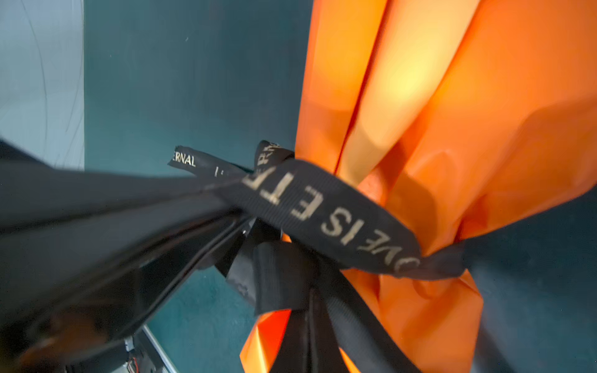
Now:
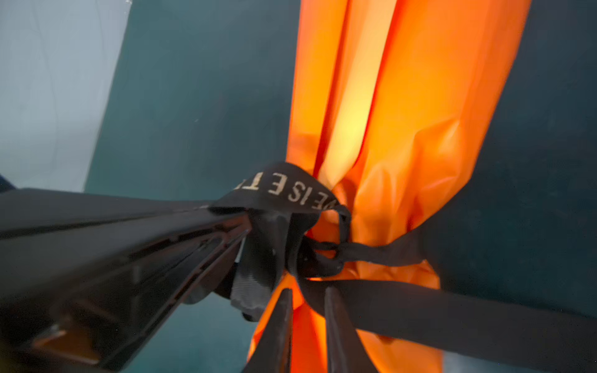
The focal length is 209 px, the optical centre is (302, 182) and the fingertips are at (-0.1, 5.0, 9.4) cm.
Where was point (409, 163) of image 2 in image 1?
[494, 162]
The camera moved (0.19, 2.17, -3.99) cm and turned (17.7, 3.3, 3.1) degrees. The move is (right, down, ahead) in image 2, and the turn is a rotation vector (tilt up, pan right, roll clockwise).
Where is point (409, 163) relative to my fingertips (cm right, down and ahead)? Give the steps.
Match in image 1: (494, 162)
Lens distortion: small
Without the rotation = (494, 162) rotated by (-17.7, -3.3, -3.1) degrees = (475, 217)
Shift in x = 475 − 409 = 66 px
Pixels from centre = 475 − 302 = 173 px
Depth = (focal length × move right − pixels from centre × move ahead) ÷ shift = (209 × 0.19 − 173 × (-3.99)) ÷ 66 = (39.71 − (-690.27)) ÷ 66 = 729.98 ÷ 66 = 11.1 cm
Right of the camera = (x − centre x) × depth ÷ focal length = (409 − 302) × 11.1 ÷ 209 = 5.7 cm
Down from the camera = (y − centre y) × depth ÷ focal length = (163 − 182) × 11.1 ÷ 209 = -1.0 cm
Offset = (right, down, depth) − fingertips = (5.7, -1.0, 11.1) − (-0.1, 5.0, 9.4) = (5.8, -6.0, 1.7) cm
Between the fingers? no
